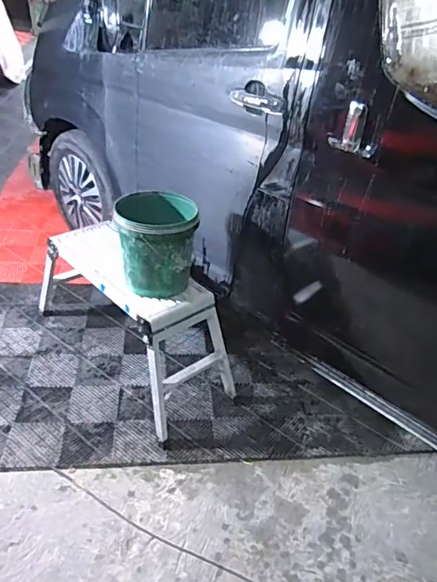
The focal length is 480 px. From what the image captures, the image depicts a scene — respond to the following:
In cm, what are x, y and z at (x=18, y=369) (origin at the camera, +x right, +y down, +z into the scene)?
(-89.9, 35.3, 216.2)

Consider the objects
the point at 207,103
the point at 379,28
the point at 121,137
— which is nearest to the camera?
the point at 379,28

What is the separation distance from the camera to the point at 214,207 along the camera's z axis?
2.00 meters

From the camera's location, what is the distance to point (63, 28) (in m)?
2.42

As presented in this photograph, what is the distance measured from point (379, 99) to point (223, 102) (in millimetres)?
655

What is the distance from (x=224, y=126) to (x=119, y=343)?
1136 mm

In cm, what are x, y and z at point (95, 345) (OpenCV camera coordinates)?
(-59.5, 26.3, 231.7)

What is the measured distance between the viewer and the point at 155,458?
1829 mm

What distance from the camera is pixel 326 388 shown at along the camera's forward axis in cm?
221.8

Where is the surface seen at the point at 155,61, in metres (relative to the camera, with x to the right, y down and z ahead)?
(-0.263, -0.963, 2.024)

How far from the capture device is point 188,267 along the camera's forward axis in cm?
181.3

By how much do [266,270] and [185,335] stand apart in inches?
19.81

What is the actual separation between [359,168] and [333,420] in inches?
42.89

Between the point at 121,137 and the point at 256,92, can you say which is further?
the point at 121,137

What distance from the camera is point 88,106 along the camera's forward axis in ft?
8.17

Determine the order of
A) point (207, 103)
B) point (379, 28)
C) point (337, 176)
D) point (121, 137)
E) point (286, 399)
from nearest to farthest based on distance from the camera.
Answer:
point (379, 28), point (337, 176), point (207, 103), point (286, 399), point (121, 137)

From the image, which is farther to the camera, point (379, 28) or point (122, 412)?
point (122, 412)

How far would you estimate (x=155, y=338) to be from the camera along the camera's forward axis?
1.73 metres

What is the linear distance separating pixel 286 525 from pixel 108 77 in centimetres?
206.5

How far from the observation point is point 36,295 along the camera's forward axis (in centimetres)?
258.3

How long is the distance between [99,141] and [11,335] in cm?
108.4

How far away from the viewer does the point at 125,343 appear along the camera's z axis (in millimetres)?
2333
